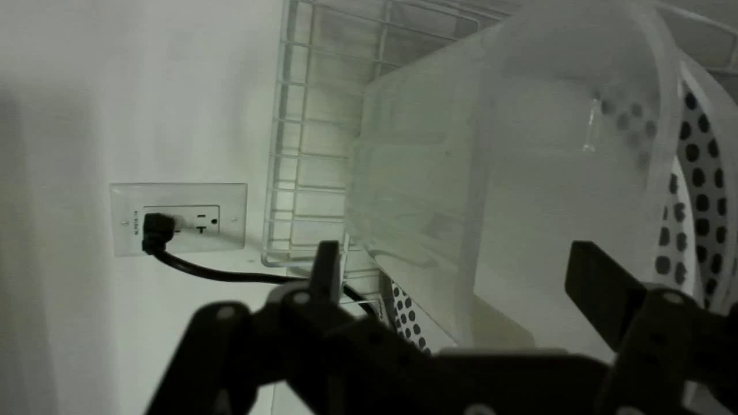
**Question:** The point at (368, 77) and the point at (634, 231): which of them is farther from the lens?
(1) the point at (368, 77)
(2) the point at (634, 231)
**Answer:** (1) the point at (368, 77)

**Question:** What's the depth of the point at (542, 374) in this frame?
(1) 0.165 m
(2) 0.090 m
**Answer:** (2) 0.090 m

**Question:** What distance is the point at (204, 116) from the camera at?
(1) 0.374 m
(2) 0.180 m
**Answer:** (1) 0.374 m

**Question:** the depth at the point at (104, 348)?
(1) 0.251 m
(2) 0.152 m
(3) 0.413 m
**Answer:** (3) 0.413 m

